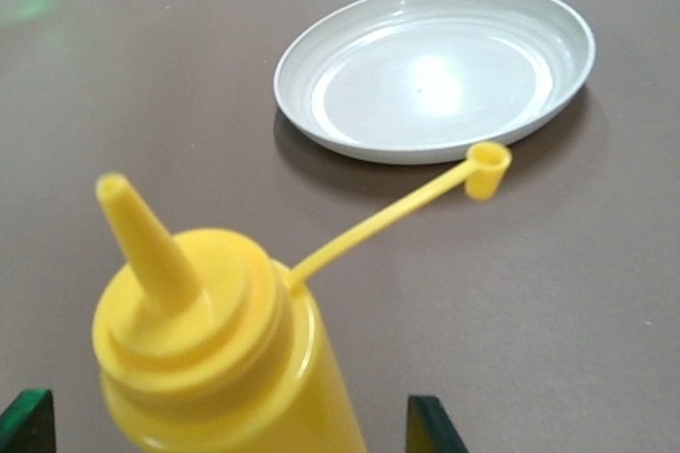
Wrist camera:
So how far away from us is the yellow squeeze bottle in this picture in inches? Roughly is fine. 4 in
Which vertical adjustment, up or down in the camera picture, aims the jaws straight at the yellow squeeze bottle? up
